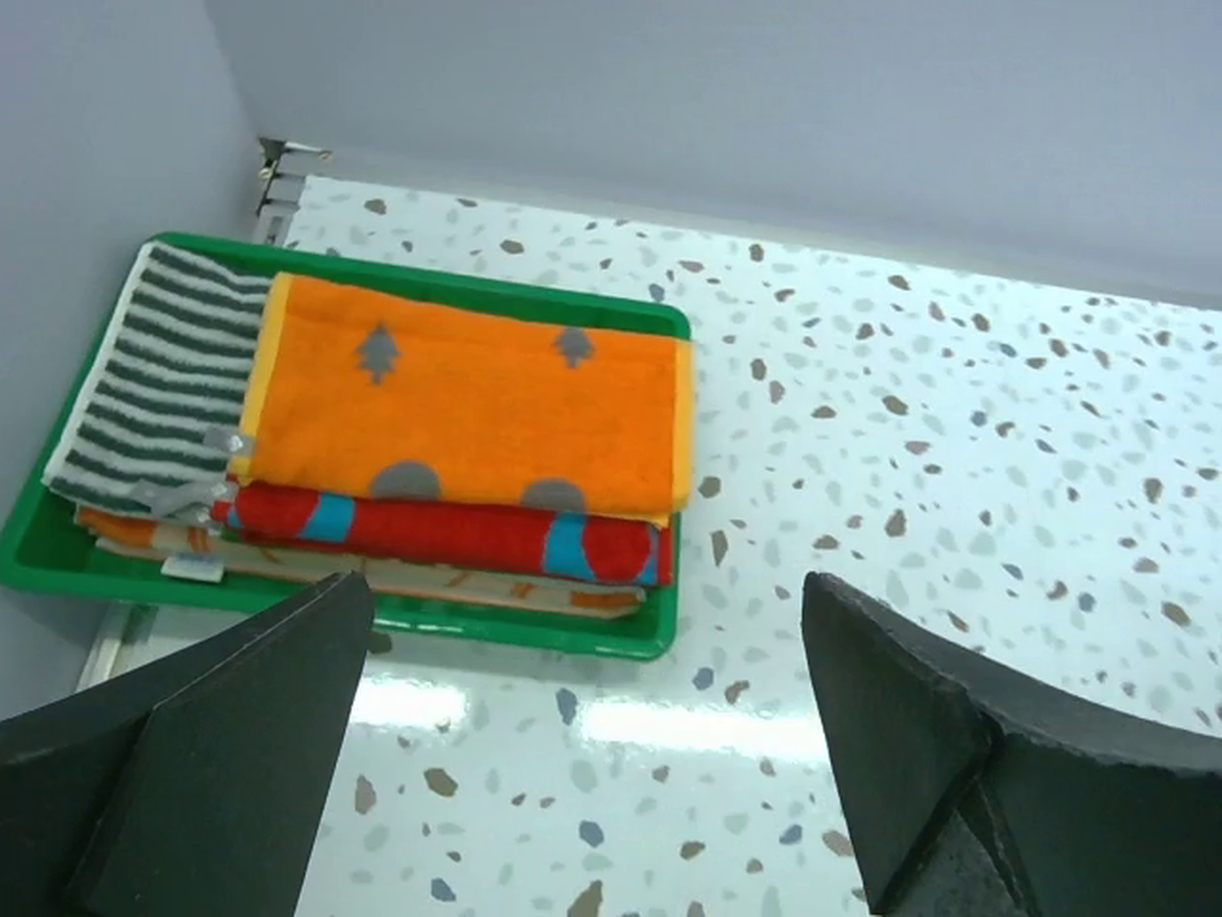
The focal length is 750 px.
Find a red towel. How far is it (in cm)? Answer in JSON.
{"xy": [510, 539], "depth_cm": 42.1}
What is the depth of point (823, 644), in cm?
13.3
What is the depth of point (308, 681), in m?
0.118
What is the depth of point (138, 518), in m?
0.437
